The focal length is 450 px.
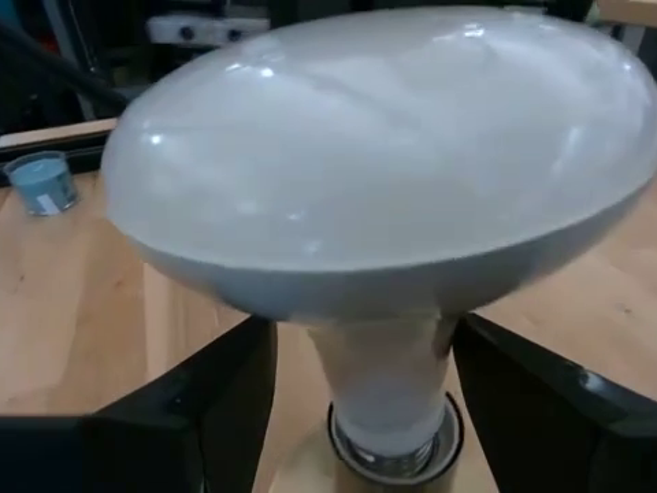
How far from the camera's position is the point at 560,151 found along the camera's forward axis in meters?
0.061

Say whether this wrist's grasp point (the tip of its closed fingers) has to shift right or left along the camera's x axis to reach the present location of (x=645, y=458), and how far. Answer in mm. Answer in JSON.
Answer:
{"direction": "right", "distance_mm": 27}

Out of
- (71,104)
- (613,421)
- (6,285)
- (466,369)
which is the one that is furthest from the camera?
(71,104)

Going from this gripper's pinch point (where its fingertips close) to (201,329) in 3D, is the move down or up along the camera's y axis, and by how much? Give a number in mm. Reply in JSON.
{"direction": "down", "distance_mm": 33}

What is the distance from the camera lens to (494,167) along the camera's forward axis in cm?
6.1

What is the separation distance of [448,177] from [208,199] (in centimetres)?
3.4

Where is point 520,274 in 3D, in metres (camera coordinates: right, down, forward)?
(0.027, 0.004, 0.062)

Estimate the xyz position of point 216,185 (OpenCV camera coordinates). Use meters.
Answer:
(-0.016, -0.009, 0.065)

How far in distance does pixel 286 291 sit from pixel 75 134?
0.562 m

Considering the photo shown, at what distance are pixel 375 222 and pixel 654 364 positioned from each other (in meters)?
0.255

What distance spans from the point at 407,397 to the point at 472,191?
0.059 meters

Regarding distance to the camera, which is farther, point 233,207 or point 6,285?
point 6,285

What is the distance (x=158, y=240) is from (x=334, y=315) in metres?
0.027

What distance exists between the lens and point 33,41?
0.416 m

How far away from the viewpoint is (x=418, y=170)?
6.1 centimetres

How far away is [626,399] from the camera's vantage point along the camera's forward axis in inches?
2.56

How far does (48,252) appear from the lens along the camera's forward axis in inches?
13.98

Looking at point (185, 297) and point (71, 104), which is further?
point (71, 104)

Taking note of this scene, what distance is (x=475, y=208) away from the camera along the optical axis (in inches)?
2.32

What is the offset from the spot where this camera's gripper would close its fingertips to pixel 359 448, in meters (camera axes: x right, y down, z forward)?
(-0.002, 0.035, 0.009)

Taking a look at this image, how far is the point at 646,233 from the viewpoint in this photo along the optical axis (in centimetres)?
33.7

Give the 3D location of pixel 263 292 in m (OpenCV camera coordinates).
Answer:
(-0.009, 0.006, 0.062)

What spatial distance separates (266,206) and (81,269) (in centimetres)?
32.8

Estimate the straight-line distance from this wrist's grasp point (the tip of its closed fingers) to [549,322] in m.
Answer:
0.202

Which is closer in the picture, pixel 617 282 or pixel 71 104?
pixel 617 282

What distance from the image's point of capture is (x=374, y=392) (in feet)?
0.324

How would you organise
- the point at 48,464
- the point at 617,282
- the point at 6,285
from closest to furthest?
the point at 48,464, the point at 617,282, the point at 6,285
